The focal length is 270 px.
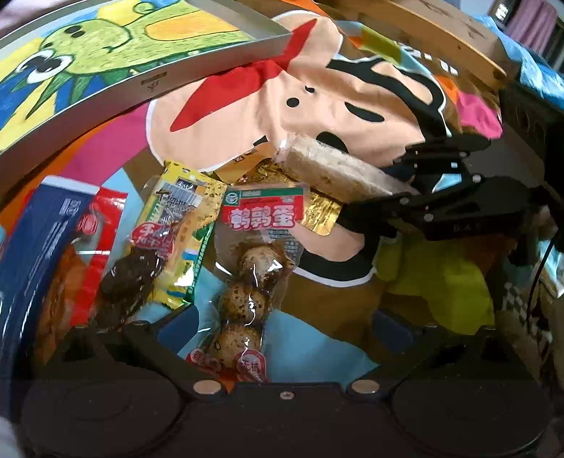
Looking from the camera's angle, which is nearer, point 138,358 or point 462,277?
point 138,358

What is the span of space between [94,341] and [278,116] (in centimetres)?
25.0

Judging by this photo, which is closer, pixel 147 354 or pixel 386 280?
pixel 147 354

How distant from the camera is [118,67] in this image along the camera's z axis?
0.626 feet

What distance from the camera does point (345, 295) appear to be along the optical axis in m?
0.17

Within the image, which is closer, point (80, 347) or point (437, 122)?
point (80, 347)

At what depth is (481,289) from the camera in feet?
0.63

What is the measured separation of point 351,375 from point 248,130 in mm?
221

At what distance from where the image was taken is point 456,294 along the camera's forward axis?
0.18 meters

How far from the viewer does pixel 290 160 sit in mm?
206

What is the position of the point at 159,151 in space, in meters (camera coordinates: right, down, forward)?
(-0.096, -0.062, 0.190)

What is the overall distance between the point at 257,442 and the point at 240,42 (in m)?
0.36

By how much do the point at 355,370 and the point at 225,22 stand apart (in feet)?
1.37

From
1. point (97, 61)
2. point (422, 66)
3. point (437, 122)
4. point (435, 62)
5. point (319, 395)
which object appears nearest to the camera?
point (319, 395)

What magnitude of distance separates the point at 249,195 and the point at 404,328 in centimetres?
14.3

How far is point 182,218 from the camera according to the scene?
17.4 centimetres

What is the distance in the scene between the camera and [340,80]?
11.02 inches

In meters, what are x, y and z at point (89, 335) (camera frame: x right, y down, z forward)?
(-0.068, 0.036, 0.071)

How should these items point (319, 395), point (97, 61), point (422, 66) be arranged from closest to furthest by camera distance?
1. point (319, 395)
2. point (97, 61)
3. point (422, 66)

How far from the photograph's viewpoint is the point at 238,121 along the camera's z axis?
0.786ft

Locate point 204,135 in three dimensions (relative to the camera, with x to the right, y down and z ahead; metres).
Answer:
(-0.067, -0.081, 0.218)

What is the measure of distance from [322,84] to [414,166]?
152mm

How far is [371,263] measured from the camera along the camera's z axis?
19.4 cm
